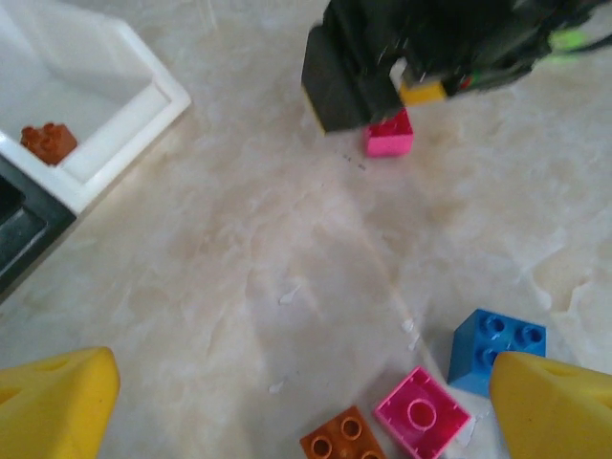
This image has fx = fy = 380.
1. Would a person carrying the blue brick at 488,334 over to the orange-brown lego at 342,439 have to move it toward the right or the left side of the photo?
A: right
B: left
B: left
2. As seen in the frame, should the blue brick at 488,334 be carried up or down to reach the pink brick at 419,413?
A: down
B: up
A: down
3. Please indicate whether the pink brick at 419,413 is to the left or right of the robot's gripper in the image.
A: left
B: right
B: right
4. Would the fingertips stop short of the pink brick at 419,413 with the gripper advancing 0.025 meters?
A: Yes
B: No
A: Yes
5. In the image, going from the orange-brown lego at 342,439 to the blue brick at 488,334, is the direction up or down?
A: up
B: down
A: up
